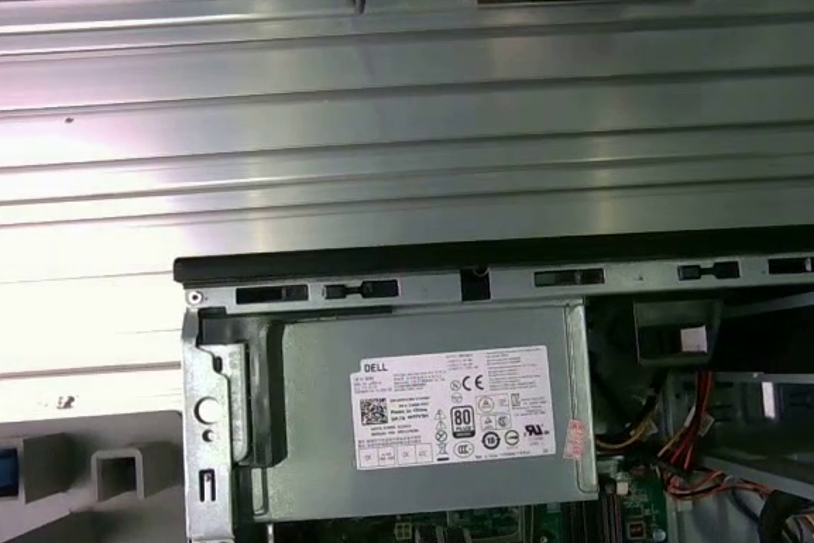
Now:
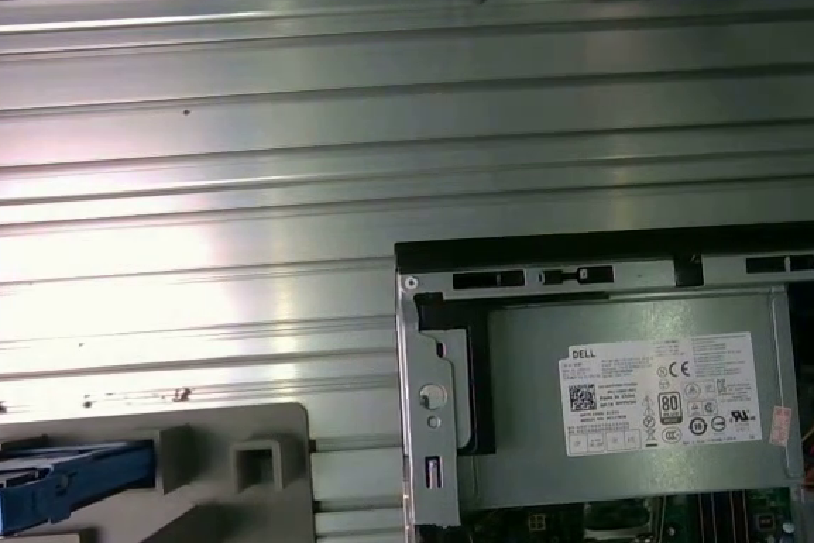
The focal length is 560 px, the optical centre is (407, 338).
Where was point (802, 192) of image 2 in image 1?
[686, 199]
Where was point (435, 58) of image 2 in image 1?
[318, 66]
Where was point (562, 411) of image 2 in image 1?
[353, 424]
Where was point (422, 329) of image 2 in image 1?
[200, 344]
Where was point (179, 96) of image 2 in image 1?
[62, 104]
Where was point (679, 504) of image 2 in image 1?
[553, 512]
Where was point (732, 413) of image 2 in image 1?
[526, 427]
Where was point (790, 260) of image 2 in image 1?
[580, 273]
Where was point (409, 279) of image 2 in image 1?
[193, 294]
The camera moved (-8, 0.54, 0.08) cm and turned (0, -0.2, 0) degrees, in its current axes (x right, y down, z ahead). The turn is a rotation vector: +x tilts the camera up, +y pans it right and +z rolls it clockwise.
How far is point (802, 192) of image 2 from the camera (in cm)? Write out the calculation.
In image 1: (686, 199)
Lens distortion: small
Without the rotation = (686, 199) rotated by (0, 0.2, 0) degrees = (688, 199)
Parallax in x = 688 - 802 = -114 px
Pixels from centre = 688 - 407 = 281 px
Depth = (focal length * move right - pixels from centre * move ahead) / parallax = (560 * (-8) - 281 * 0.08) / (-114) = (-4480 - 22.48) / (-114) = -4502.48 / (-114) = 39.5 cm
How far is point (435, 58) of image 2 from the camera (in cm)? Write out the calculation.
In image 1: (318, 66)
Lens distortion: small
Without the rotation = (318, 66) rotated by (0, 0.2, 0) degrees = (320, 66)
Parallax in x = 320 - 435 = -115 px
Pixels from centre = 320 - 407 = -87 px
Depth = (focal length * move right - pixels from centre * move ahead) / parallax = (560 * (-8) - (-87) * 0.08) / (-115) = (-4480 - (-6.96)) / (-115) = -4473.04 / (-115) = 38.9 cm
